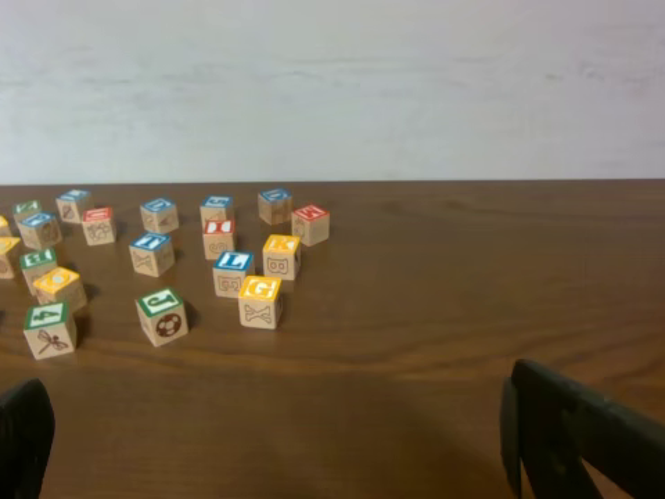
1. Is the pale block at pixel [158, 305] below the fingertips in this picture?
No.
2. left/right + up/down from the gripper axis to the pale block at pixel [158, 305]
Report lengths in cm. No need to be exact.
9 centimetres left, 11 centimetres down.
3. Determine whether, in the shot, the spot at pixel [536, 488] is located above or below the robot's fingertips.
Below.
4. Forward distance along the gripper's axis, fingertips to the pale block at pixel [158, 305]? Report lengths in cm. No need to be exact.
About 22 centimetres.
